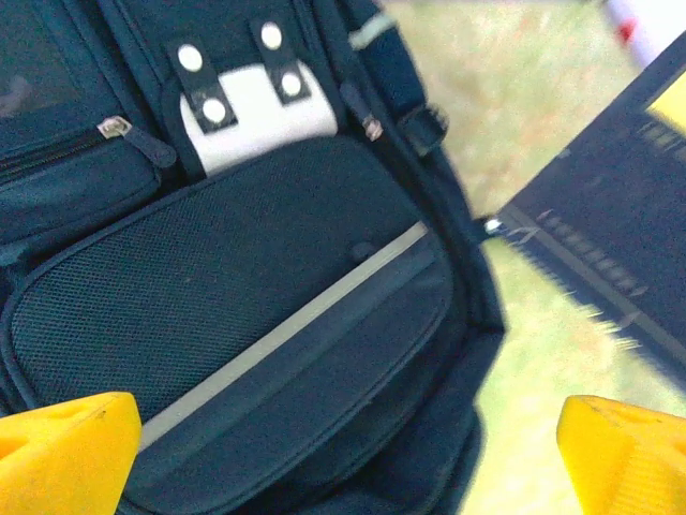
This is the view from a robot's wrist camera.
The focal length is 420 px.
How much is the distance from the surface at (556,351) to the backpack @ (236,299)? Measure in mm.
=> approx 290 millimetres
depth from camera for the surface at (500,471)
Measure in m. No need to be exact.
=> It's roughly 0.31 metres from the lens.
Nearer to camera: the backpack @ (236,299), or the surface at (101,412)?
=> The surface at (101,412) is in front.
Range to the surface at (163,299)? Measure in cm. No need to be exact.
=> 22 centimetres.
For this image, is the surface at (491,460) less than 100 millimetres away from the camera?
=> No.
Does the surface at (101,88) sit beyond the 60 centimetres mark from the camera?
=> No.
